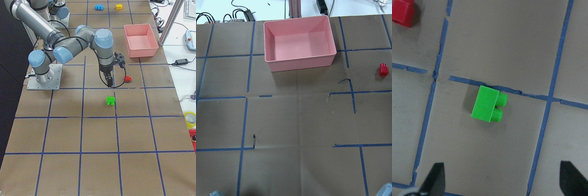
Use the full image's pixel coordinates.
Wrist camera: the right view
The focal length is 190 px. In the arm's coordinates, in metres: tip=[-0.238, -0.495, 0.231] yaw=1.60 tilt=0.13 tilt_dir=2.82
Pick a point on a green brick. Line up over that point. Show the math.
Green brick: at (488, 104)
Going straight down, the gripper lands at: (488, 127)
Offset right in the image ≈ 0.000 m
Offset up in the image ≈ 0.049 m
Image right, in the arm's axes = (cos(yaw), sin(yaw)) = (cos(1.60), sin(1.60)) = (-0.029, 1.000)
Image up, in the arm's axes = (-sin(yaw), cos(yaw)) = (-1.000, -0.029)
Move = offset right × image right + offset up × image up = 0.000 × (-0.029, 1.000) + 0.049 × (-1.000, -0.029) = (-0.049, -0.001) m
Goal = tip + move = (-0.238, -0.495) + (-0.049, -0.001) = (-0.287, -0.496) m
Distance to move = √((-0.049)² + (-0.001)²) = 0.049 m
Already lined up (within 0.02 m)? 0.049 ≥ 0.02, so no
